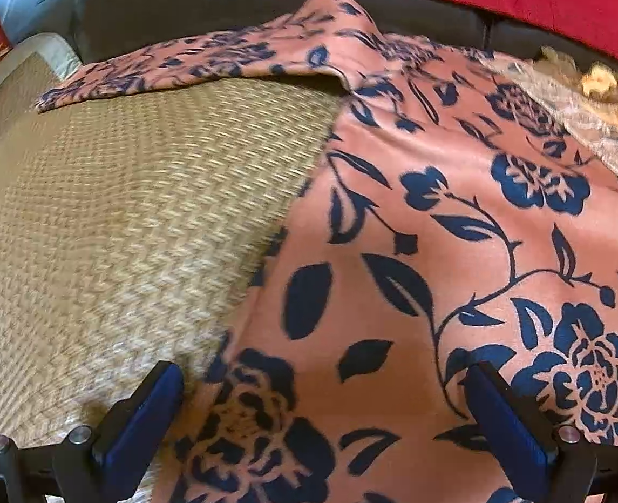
[request] Please report the distance between the lens and the salmon-pink garment at (459, 275). (in millimetres)
[reply] Roughly 123 mm.
[request] I'd like to know which is nearer the camera: point (520, 121) or the woven straw mat at (97, 232).
[reply] The woven straw mat at (97, 232) is closest.
[request] Camera-to-point (575, 285) range, in millimetres?
[reply] Estimated at 113 mm.
[request] depth from camera for point (262, 113)
(in millimetres)
[reply] It's about 178 mm away.
[request] What's the camera's distance to point (462, 434), in millimetres?
[reply] Close to 96 mm.
[request] I'm wondering how far the salmon-pink garment at (459, 275) is from the woven straw mat at (97, 232). (in millimetres)
[reply] The distance is about 176 mm.
[request] What's the 3D distance point (462, 434) to point (520, 121), in millimetres?
[reply] I get 215 mm.
[request] what is distance of point (354, 460) to the camera
(in millimetres)
[reply] I'd estimate 96 mm.
